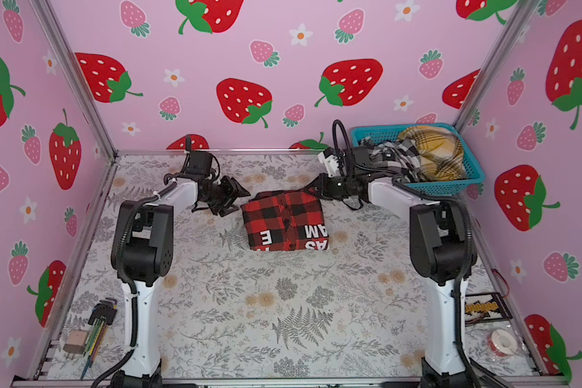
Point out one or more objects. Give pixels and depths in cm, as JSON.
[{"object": "small tools bundle", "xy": [103, 315], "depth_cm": 85.3}, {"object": "clear tape roll", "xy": [501, 342], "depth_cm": 82.6}, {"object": "yellow plaid shirt", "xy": [442, 153], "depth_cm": 108.6}, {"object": "teal plastic basket", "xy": [451, 187], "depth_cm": 106.4}, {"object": "white black plaid shirt", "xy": [401, 156], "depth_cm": 109.9}]
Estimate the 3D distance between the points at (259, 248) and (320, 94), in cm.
51.9
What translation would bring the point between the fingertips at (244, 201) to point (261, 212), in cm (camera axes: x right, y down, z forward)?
5.1, 2.9, -5.8
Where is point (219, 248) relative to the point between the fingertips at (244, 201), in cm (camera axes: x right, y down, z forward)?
-6.8, 13.4, -4.6
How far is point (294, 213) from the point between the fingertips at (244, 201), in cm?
15.8
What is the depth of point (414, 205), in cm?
62.6
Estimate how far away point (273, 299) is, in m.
0.908
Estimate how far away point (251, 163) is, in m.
1.205
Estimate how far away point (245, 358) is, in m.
0.817
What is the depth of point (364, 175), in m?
0.848
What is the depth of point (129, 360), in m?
0.637
